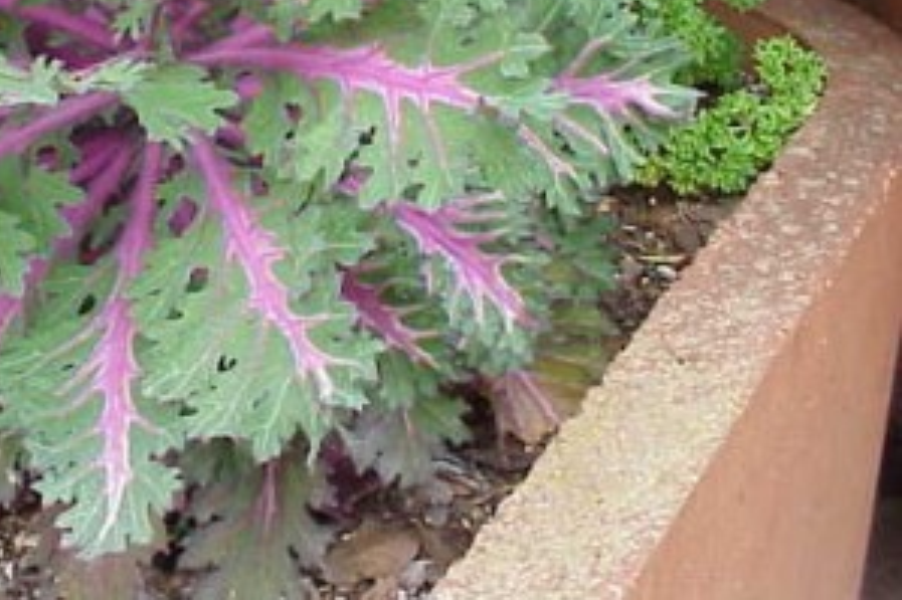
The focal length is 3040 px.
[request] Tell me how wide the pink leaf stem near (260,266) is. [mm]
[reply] ~16 millimetres
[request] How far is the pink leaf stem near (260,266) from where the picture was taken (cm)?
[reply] ~113.4 centimetres
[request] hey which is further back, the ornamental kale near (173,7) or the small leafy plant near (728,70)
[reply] the small leafy plant
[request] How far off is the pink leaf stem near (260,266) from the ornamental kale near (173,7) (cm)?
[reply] ~11.4 centimetres
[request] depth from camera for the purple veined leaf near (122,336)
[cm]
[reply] ~116.2 centimetres
